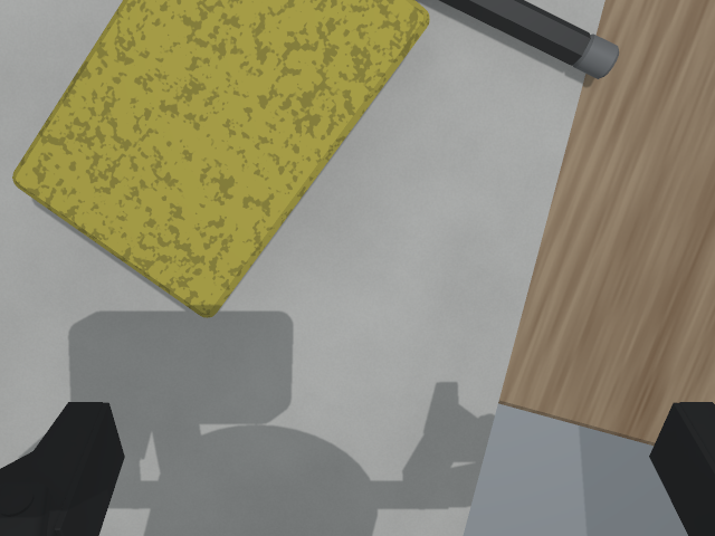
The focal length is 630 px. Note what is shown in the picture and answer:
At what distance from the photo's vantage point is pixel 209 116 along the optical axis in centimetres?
18.0

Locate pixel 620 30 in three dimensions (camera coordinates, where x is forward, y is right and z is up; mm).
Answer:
(205, 84, 76)

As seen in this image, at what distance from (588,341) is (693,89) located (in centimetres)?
9.0

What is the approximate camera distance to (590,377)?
0.23 m

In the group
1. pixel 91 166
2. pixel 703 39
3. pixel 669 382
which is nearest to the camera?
pixel 91 166

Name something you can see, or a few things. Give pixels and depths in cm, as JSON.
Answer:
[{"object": "sponge", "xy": [210, 127], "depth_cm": 18.0}]

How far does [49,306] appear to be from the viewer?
0.22 meters

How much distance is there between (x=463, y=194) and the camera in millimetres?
213

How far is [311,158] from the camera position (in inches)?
7.20

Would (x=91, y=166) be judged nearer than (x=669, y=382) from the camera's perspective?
Yes

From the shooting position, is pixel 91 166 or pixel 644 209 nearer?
pixel 91 166

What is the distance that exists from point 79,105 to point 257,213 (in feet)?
0.19

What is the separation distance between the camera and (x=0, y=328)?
218mm

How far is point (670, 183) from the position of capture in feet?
0.70

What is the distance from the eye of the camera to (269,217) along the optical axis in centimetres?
18.6

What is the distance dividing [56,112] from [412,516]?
183mm

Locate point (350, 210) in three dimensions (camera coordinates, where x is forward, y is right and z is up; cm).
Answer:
(21.3, -0.3, 1.9)

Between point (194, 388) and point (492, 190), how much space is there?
0.12 meters
